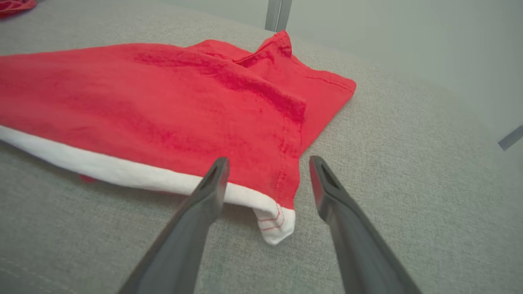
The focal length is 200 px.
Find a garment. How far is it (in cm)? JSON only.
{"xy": [163, 102], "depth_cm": 17.3}
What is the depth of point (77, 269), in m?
0.123
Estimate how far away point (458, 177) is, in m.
0.207
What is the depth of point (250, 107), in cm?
19.0
